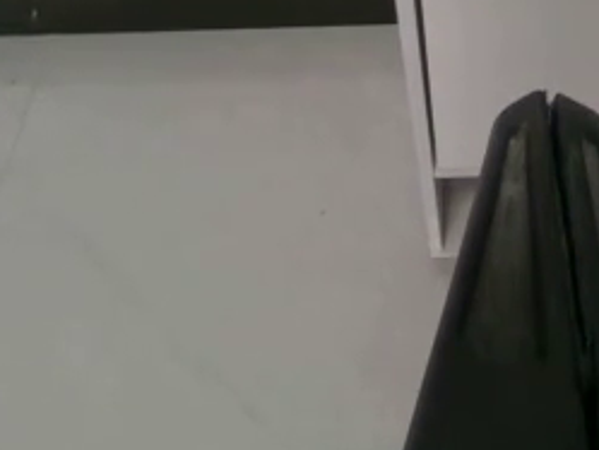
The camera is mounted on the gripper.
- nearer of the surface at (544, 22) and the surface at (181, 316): The surface at (544, 22).
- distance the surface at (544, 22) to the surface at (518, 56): 24 millimetres.
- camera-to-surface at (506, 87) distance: 371 millimetres.
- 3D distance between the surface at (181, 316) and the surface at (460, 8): 323 millimetres.
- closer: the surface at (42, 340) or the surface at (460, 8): The surface at (460, 8).
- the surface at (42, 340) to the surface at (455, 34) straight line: 373 millimetres.
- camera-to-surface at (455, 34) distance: 342 millimetres.
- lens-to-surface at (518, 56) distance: 350 millimetres.
